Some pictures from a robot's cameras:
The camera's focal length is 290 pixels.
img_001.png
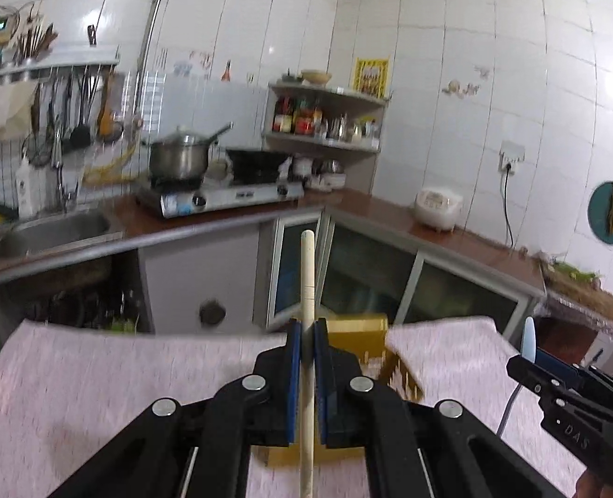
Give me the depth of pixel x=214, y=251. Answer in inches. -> 42.8 inches.
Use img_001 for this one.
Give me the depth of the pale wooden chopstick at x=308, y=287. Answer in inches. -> 5.3 inches.
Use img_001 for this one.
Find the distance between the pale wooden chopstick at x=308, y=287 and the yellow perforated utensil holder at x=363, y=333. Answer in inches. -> 7.1 inches.
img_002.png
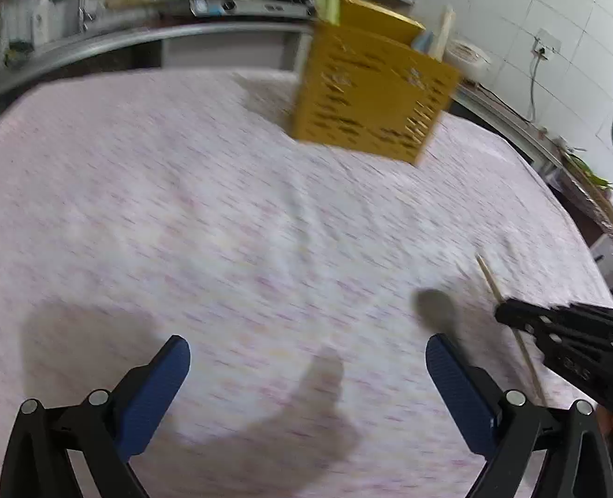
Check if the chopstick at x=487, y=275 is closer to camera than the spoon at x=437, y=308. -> No.
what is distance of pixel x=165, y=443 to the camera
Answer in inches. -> 3.9 inches.
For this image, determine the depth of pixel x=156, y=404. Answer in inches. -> 3.0 inches.
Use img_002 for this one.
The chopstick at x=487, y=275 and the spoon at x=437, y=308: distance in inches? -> 3.3 inches.
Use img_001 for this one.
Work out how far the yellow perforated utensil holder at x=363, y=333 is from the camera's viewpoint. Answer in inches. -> 11.5 inches.
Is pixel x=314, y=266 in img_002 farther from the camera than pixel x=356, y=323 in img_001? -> No.
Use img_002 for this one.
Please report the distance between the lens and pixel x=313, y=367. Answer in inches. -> 5.7 inches.
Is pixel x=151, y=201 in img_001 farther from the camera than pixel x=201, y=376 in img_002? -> Yes.
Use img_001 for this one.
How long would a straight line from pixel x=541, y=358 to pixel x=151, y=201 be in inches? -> 43.8 inches.
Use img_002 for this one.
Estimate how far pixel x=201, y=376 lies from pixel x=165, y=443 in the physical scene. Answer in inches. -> 1.6 inches.
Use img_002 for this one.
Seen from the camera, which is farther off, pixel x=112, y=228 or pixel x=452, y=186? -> Pixel x=452, y=186.
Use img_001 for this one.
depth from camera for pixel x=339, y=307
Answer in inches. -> 61.3 inches.
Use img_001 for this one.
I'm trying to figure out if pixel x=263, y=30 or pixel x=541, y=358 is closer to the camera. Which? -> Pixel x=541, y=358.
